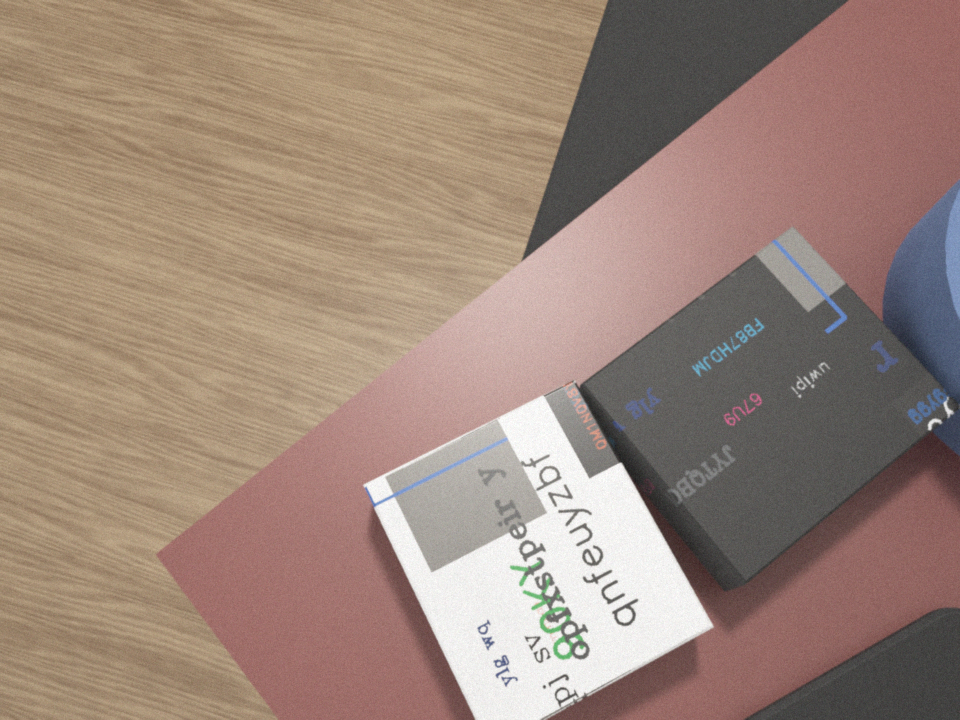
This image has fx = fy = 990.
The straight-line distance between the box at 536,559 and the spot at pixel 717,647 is 7 cm.
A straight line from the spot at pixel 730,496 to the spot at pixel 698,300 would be 6 cm long.
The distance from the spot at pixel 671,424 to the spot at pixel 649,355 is 2 cm.
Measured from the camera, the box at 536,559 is 28 cm away.
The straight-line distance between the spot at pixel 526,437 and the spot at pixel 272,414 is 93 cm.
